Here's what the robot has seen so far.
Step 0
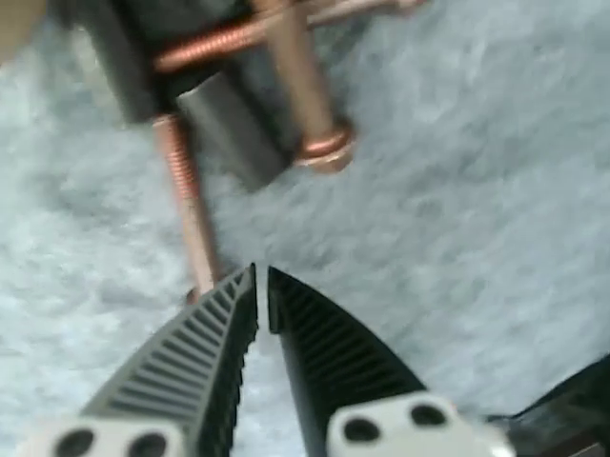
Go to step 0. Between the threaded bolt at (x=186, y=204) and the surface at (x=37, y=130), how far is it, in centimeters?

4.6

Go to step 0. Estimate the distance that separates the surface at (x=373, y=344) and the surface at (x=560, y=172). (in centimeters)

8.4

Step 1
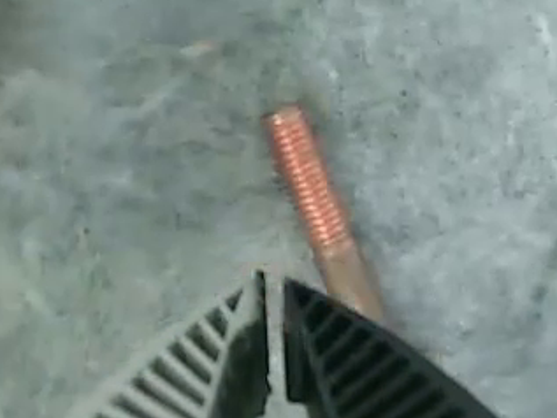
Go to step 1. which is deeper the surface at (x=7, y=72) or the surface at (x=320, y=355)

surface at (x=7, y=72)

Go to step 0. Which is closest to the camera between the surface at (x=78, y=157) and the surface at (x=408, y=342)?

surface at (x=78, y=157)

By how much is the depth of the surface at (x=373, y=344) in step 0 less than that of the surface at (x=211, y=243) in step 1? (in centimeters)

7.4

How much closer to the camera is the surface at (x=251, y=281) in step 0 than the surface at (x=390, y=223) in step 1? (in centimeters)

6.0

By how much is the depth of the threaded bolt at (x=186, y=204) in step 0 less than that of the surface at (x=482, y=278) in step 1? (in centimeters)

5.7

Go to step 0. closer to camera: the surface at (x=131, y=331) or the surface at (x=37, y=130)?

surface at (x=37, y=130)

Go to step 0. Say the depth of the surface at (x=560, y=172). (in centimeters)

13.2

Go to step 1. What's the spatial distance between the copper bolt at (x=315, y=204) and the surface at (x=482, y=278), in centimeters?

5.0

